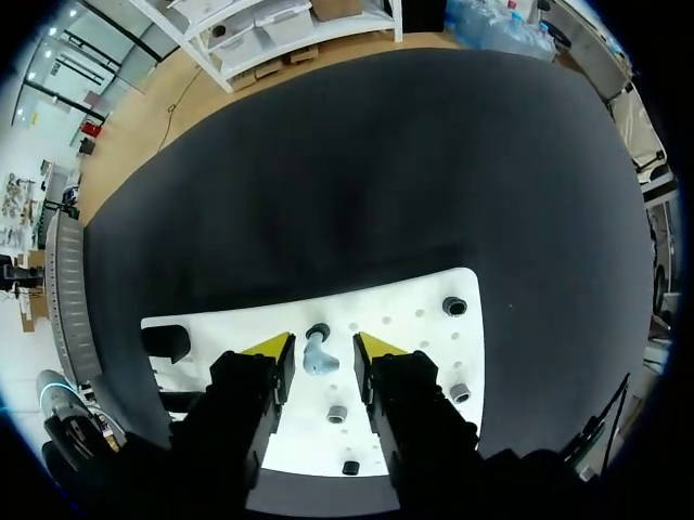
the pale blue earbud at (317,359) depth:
0.096 m.
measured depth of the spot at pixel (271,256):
0.149 m.
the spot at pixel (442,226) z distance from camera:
0.128 m.
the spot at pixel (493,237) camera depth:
0.120 m.
